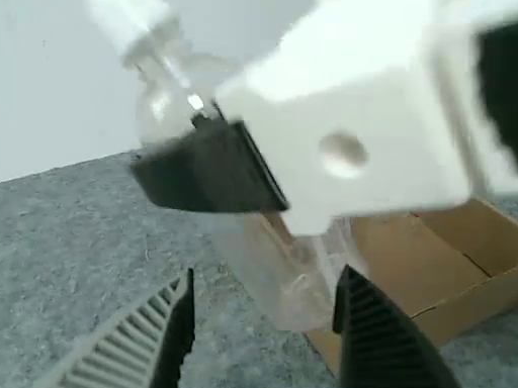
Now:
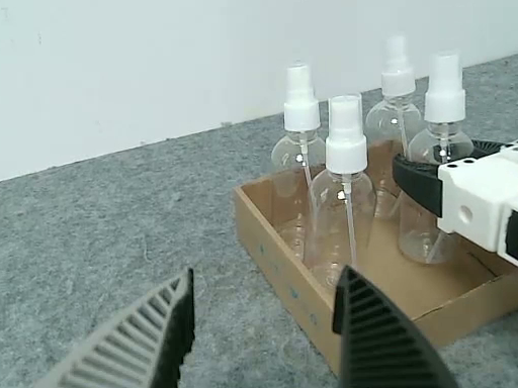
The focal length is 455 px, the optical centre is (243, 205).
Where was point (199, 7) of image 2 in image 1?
[201, 12]
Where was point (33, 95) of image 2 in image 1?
[37, 97]
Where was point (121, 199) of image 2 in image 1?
[123, 200]
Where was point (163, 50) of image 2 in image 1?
hidden
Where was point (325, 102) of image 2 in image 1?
hidden
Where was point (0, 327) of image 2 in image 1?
[5, 325]
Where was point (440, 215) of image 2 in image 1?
moved
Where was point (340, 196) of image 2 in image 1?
hidden
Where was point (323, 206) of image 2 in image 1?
hidden
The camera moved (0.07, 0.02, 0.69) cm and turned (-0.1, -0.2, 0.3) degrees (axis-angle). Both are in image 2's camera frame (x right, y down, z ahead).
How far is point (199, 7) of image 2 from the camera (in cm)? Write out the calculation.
In image 1: (201, 12)
Lens distortion: small
Without the rotation = (201, 12) rotated by (0.1, 0.2, -0.3) degrees = (202, 11)
Disparity in y = 11 - 7 = 4 px, too small to triangulate
Depth ≈ 42.3 cm
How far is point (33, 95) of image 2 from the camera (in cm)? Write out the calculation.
In image 1: (37, 97)
Lens distortion: small
Without the rotation = (37, 97) rotated by (0.1, 0.2, -0.3) degrees = (38, 97)
Disparity in x = 38 - 33 = 5 px, too small to triangulate
Depth ≈ 40.5 cm
